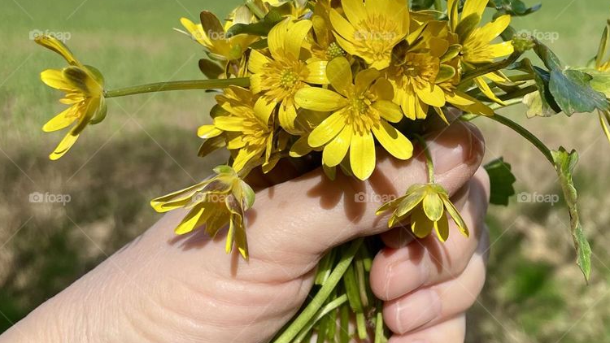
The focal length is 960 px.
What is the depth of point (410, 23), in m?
0.222
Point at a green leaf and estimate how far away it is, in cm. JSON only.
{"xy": [570, 196], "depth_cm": 23.9}
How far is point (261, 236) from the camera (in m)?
0.262
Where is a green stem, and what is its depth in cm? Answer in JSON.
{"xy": [176, 86], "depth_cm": 24.0}
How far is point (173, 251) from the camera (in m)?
0.279
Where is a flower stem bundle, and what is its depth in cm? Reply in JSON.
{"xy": [366, 108], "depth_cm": 22.6}
